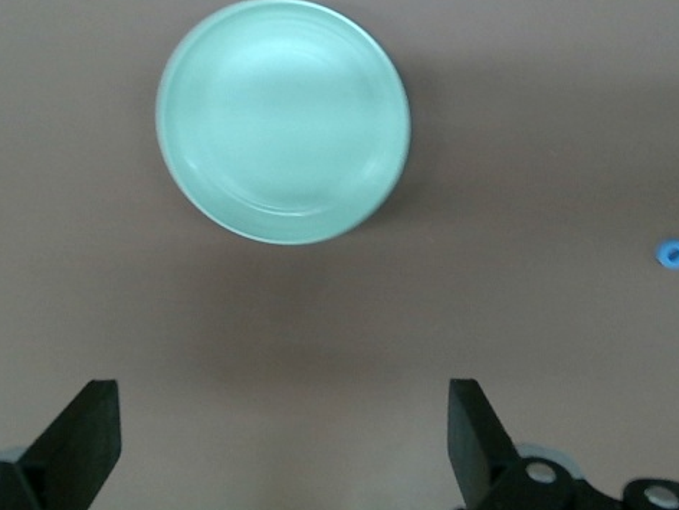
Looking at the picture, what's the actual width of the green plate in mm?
200
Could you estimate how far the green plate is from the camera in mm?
455
